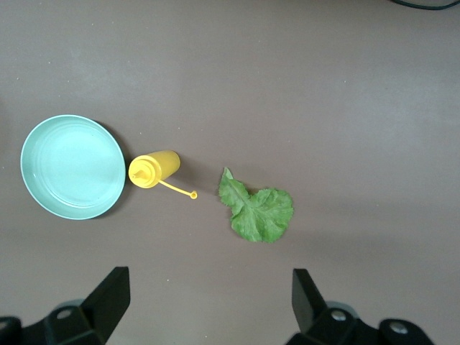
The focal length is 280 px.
(1) Suppose a straight sweep across the picture passes the green lettuce leaf and then the yellow squeeze bottle @ (x=152, y=168). Does it end on the right or left side?
Solution: left
(2) If you traced a finger across the picture starting from its right side, would it hit the yellow squeeze bottle @ (x=152, y=168) after the green lettuce leaf?
Solution: yes
